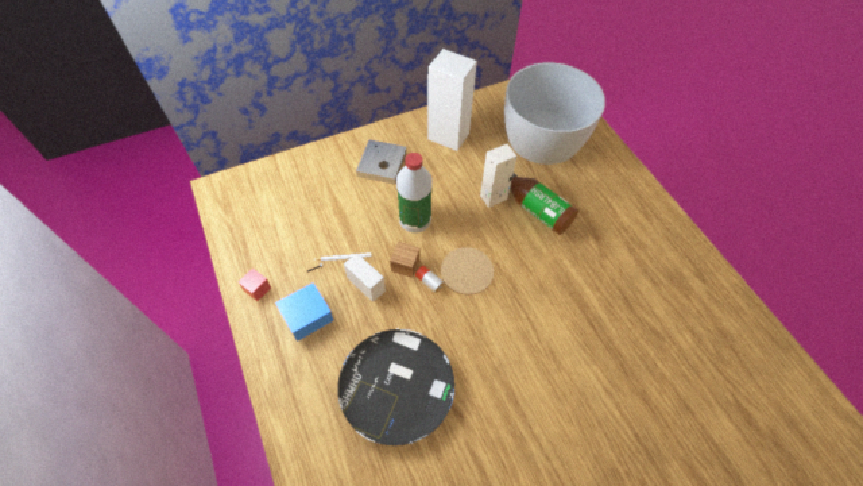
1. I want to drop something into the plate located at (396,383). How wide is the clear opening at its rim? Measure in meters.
0.19 m
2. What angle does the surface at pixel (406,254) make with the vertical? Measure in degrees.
90°
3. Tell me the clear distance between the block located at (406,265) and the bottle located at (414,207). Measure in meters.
0.05 m
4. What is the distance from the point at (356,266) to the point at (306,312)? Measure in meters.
0.12 m
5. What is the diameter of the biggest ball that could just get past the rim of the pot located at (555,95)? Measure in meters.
0.19 m
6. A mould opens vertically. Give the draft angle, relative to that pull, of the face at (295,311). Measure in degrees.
90°
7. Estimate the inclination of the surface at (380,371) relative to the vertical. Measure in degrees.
90°
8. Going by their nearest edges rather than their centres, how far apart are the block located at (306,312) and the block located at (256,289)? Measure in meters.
0.05 m
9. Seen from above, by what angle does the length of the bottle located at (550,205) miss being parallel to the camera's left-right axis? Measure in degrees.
45°
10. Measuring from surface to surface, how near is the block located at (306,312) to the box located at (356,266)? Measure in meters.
0.06 m
